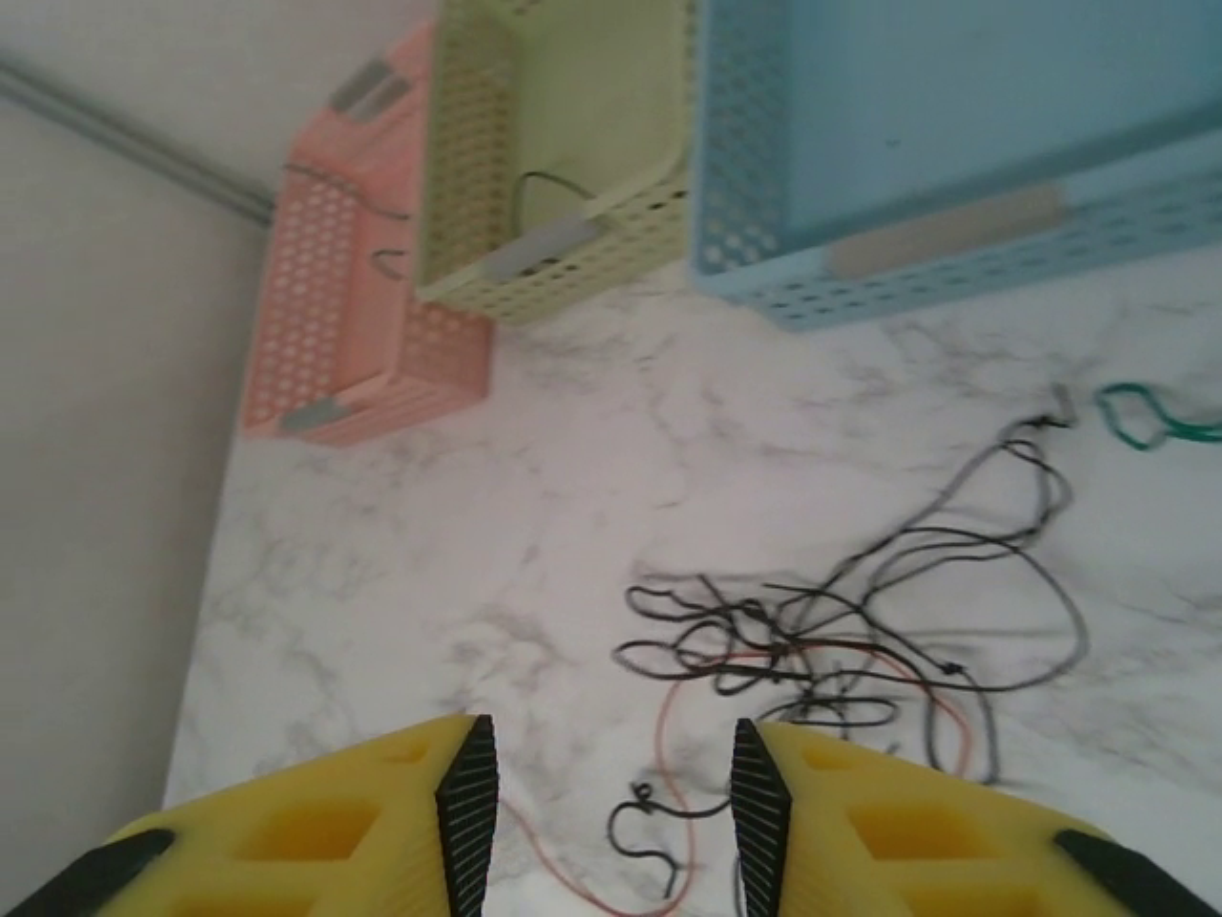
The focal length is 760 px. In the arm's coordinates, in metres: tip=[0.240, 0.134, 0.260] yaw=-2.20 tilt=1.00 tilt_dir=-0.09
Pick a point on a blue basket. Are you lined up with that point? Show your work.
Blue basket: at (902, 153)
Spot straight below the gripper: (1042, 744)
Offset right in the image ≈ -0.012 m
Offset up in the image ≈ 0.271 m
Image right, in the arm's axes = (cos(yaw), sin(yaw)) = (cos(-2.20), sin(-2.20)) = (-0.589, -0.808)
Image up, in the arm's axes = (-sin(yaw), cos(yaw)) = (0.808, -0.589)
Move = offset right × image right + offset up × image up = -0.012 × (-0.589, -0.808) + 0.271 × (0.808, -0.589) = (0.226, -0.150) m
New position = tip + move = (0.240, 0.134) + (0.226, -0.150) = (0.466, -0.016) m
Length of the move = √(0.226² + (-0.150)²) = 0.271 m
Lined up (within 0.02 m)? 0.271 ≥ 0.02, so no
